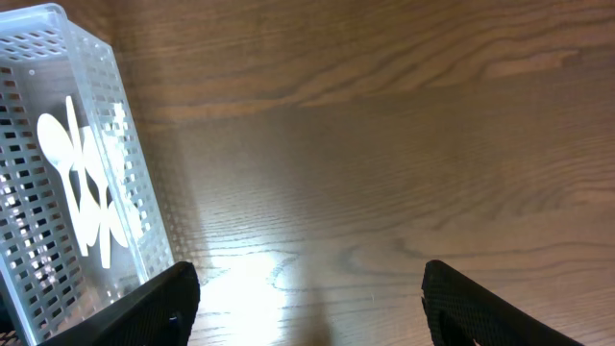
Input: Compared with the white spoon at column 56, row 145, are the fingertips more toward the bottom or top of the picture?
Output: bottom
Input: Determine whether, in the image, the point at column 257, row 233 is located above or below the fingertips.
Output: above
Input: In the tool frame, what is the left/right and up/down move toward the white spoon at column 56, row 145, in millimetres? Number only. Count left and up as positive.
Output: +273, -43
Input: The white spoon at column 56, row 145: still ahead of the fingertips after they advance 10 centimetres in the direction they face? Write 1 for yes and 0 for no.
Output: 1
